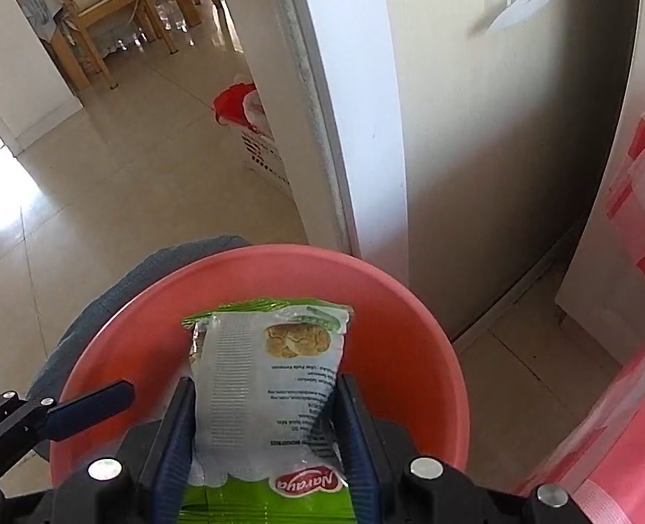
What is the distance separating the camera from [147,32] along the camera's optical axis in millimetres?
2004

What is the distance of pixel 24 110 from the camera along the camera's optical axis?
1629mm

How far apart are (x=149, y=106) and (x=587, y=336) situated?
169.8 cm

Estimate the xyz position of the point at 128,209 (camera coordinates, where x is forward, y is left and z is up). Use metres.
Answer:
(1.203, 0.587, 0.164)

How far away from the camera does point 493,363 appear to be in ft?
2.216

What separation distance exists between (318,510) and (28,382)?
1107 millimetres

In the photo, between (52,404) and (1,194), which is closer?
(52,404)

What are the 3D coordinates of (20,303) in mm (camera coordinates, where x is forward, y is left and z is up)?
(1056, 906, -120)

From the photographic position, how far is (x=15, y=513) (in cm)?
5.8

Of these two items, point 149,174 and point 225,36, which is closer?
point 149,174

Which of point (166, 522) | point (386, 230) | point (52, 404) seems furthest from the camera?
point (386, 230)

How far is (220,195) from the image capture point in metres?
1.148

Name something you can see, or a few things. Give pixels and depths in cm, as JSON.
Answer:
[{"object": "green snack packet", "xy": [270, 383], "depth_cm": 11.0}]

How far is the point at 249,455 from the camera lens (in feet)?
0.342

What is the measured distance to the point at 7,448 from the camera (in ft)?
0.476

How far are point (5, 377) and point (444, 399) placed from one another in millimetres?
1180

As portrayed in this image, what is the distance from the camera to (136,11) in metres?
1.820

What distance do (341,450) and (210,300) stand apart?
181 mm
